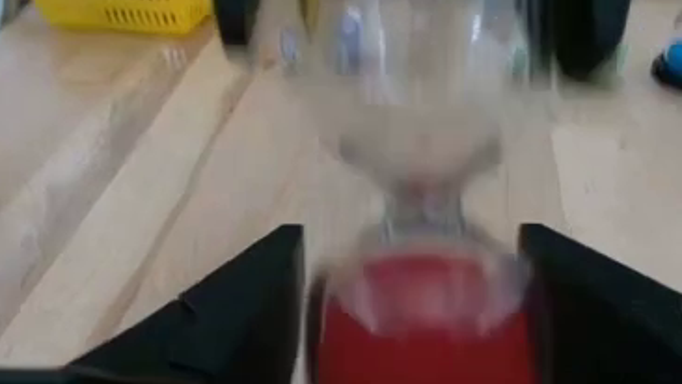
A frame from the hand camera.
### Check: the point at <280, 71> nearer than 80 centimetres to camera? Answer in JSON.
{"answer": true}

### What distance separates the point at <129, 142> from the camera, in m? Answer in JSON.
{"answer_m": 0.354}

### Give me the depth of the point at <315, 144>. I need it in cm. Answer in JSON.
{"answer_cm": 34.1}

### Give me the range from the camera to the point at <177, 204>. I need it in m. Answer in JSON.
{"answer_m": 0.309}

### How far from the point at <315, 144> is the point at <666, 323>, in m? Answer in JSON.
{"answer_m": 0.280}

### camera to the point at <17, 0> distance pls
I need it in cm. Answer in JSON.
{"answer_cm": 50.3}

